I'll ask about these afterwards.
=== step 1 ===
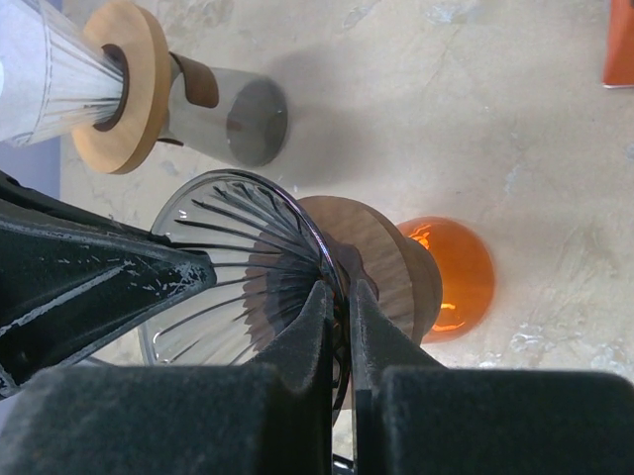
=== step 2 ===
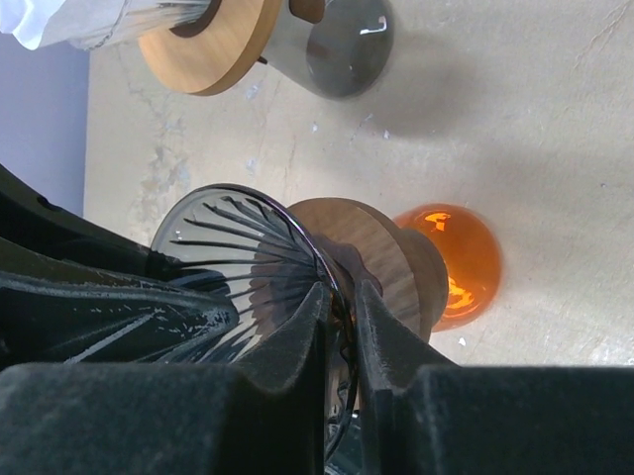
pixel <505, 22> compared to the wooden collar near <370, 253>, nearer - the wooden collar near <370, 253>
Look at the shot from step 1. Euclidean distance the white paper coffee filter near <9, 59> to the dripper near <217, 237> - 149 millimeters
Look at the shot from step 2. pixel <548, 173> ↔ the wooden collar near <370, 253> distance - 151 millimeters
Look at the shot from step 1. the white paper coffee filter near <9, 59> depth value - 229 millimeters
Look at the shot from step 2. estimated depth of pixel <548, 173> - 260 millimeters
